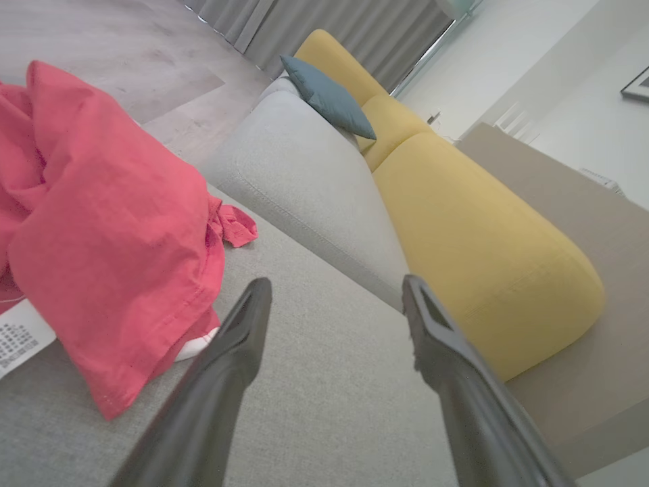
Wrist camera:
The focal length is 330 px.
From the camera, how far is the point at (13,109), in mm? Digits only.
185
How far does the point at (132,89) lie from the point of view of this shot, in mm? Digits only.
1283
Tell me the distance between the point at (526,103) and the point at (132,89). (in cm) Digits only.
190.6
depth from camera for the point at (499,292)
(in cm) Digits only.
71.4
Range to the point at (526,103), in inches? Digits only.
69.7
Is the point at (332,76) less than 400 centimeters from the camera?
Yes
